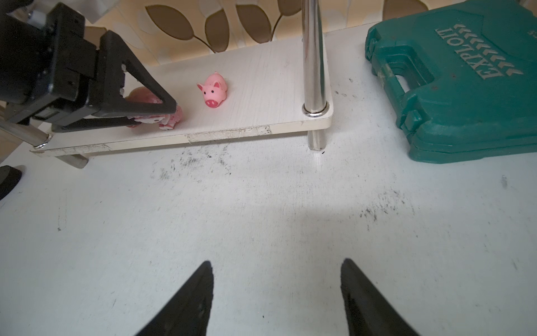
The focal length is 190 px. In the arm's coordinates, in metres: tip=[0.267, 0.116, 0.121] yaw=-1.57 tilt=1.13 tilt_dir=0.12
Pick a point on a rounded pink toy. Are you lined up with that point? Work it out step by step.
Rounded pink toy: pixel (213, 89)
Where the gripper would land if it went straight down: (301, 296)
Gap right in the picture ~ -0.091 m
Gap up in the picture ~ 0.215 m
Picture right, in the arm's axes = (cos(yaw), sin(yaw)) = (cos(-1.57), sin(-1.57)) = (0.001, -1.000)
Picture up, in the arm's axes = (-sin(yaw), cos(yaw)) = (1.000, 0.001)
Move = gap right * picture right + gap up * picture up = -0.091 * (0.001, -1.000) + 0.215 * (1.000, 0.001) = (0.215, 0.091) m
Target = tip + move = (0.267, 0.116) + (0.215, 0.091) = (0.482, 0.207) m
Distance to move = sqrt(0.215**2 + 0.091**2) = 0.233 m
Lined up (within 0.02 m)? 0.233 >= 0.02, so no
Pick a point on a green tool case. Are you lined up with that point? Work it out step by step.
Green tool case: pixel (461, 50)
Where the gripper would land if it went straight down: (301, 296)
Gap right in the picture ~ 0.221 m
Gap up in the picture ~ 0.226 m
Picture right, in the arm's axes = (cos(yaw), sin(yaw)) = (cos(-1.57), sin(-1.57)) = (0.001, -1.000)
Picture up, in the arm's axes = (-sin(yaw), cos(yaw)) = (1.000, 0.001)
Move = gap right * picture right + gap up * picture up = 0.221 * (0.001, -1.000) + 0.226 * (1.000, 0.001) = (0.226, -0.221) m
Target = tip + move = (0.267, 0.116) + (0.226, -0.221) = (0.493, -0.105) m
Distance to move = sqrt(0.226**2 + (-0.221)**2) = 0.316 m
Lined up (within 0.02 m)? 0.316 >= 0.02, so no
